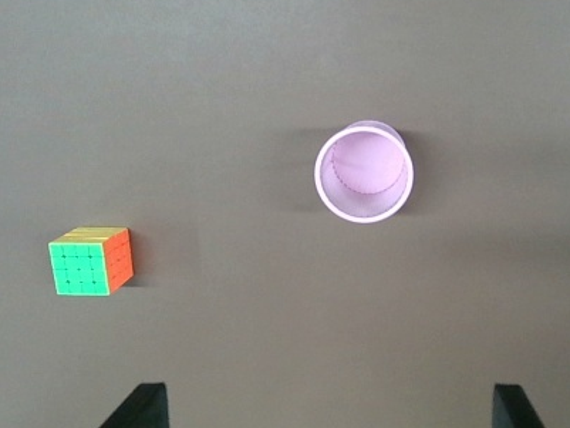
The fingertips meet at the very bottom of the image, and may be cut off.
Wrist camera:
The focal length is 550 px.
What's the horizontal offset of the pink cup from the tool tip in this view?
The left/right displacement of the pink cup relative to the tool tip is 0.9 cm to the right.
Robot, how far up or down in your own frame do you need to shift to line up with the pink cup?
The TCP, moving up or down in the tool frame to center on the pink cup, needs to go 6.6 cm up.
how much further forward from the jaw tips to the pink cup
Along where the gripper points, the separation between its tips and the pink cup is 43.7 cm.
